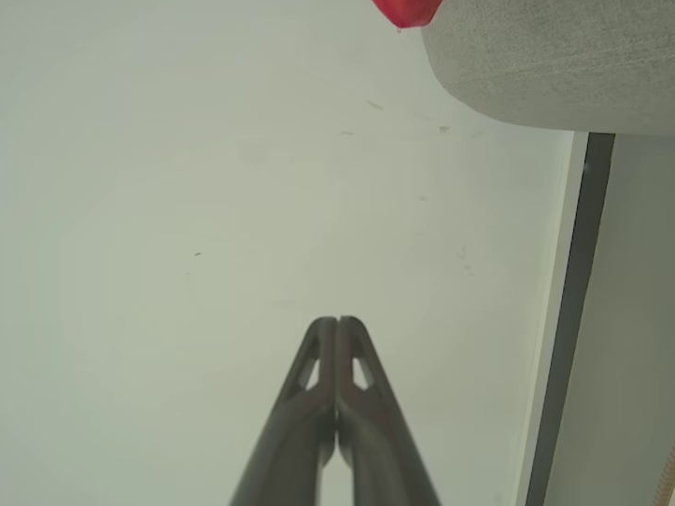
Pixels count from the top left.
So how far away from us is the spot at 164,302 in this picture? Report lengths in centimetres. 66 cm or so.
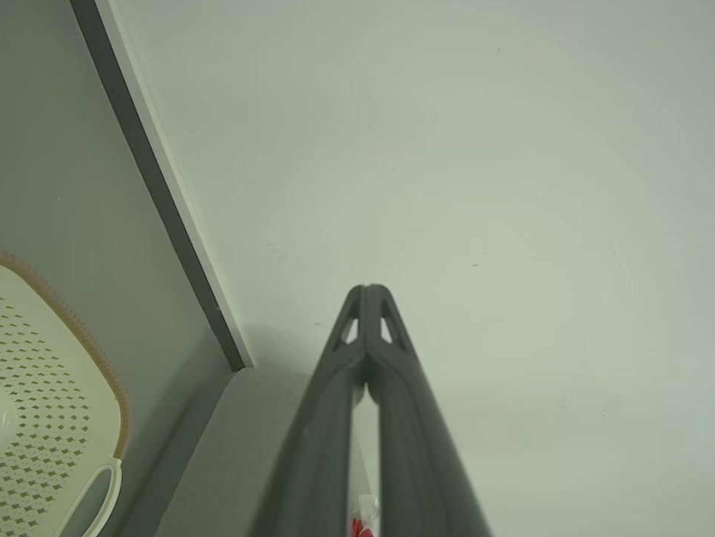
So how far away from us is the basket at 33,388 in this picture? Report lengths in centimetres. 42 cm or so.
